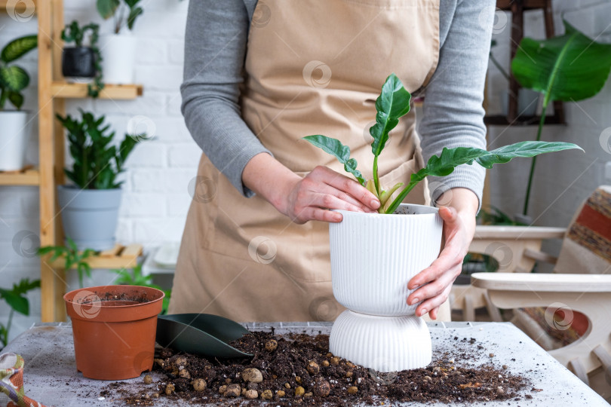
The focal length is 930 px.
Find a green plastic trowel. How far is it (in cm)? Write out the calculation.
Location: (200, 335)
Endpoints: (157, 328), (252, 355)
Apparent span = √((252 - 157)² + (355 - 328)²) = 99 px
Physical span ≈ 12.8 cm
Depth = focal length · physical span / apparent span = 930 · 12.8 / 99 = 120.2 cm
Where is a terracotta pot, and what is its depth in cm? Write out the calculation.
Location: (114, 329)
Endpoints: (106, 379), (121, 286)
Apparent span = √((121 - 106)² + (379 - 286)²) = 94 px
Physical span ≈ 11.5 cm
Depth = focal length · physical span / apparent span = 930 · 11.5 / 94 = 113.8 cm
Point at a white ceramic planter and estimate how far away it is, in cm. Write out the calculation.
Location: (382, 286)
Endpoints: (374, 368), (388, 215)
Apparent span = √((388 - 374)² + (368 - 215)²) = 154 px
Physical span ≈ 19.2 cm
Depth = focal length · physical span / apparent span = 930 · 19.2 / 154 = 115.9 cm
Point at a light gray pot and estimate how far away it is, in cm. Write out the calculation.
Location: (90, 215)
Endpoints: (68, 185), (111, 248)
Apparent span = √((111 - 68)² + (248 - 185)²) = 76 px
Physical span ≈ 20.8 cm
Depth = focal length · physical span / apparent span = 930 · 20.8 / 76 = 254.5 cm
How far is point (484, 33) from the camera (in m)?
1.450
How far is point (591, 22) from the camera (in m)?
2.647
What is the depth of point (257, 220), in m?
1.471
